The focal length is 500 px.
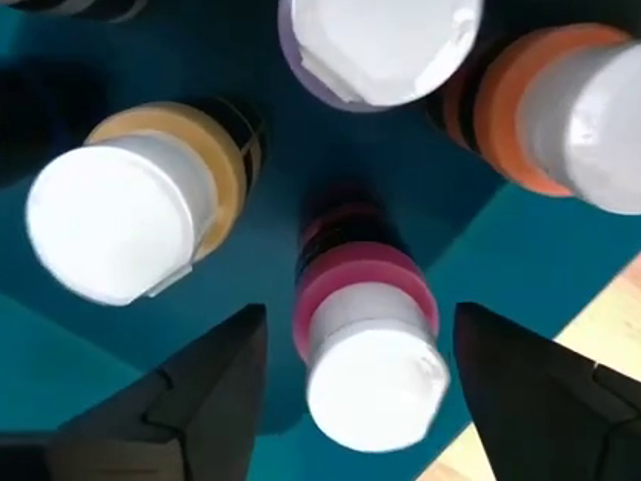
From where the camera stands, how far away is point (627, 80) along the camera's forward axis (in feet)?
0.24

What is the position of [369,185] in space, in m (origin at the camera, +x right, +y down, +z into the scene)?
(0.018, -0.020, 0.183)

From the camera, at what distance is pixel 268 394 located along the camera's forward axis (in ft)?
0.71

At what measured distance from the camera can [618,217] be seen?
0.416 ft

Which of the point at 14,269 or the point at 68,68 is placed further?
the point at 14,269

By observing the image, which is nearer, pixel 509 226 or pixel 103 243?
pixel 103 243

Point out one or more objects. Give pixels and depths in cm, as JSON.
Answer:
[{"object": "pink-collared bottle", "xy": [366, 340], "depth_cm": 8.9}]

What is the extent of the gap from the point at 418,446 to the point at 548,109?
4.04 inches

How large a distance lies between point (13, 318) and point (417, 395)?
17.3 centimetres

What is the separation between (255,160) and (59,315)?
120 millimetres

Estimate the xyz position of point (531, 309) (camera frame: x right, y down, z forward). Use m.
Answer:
(0.058, 0.019, 0.136)

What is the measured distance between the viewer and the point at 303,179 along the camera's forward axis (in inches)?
7.16

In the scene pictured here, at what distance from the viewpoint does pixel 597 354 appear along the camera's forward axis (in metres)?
0.21

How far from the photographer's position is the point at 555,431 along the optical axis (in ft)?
0.23

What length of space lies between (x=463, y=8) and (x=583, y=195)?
0.116ft

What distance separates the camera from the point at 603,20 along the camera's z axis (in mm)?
104

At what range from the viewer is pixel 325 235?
0.14 meters

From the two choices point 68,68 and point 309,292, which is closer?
point 309,292
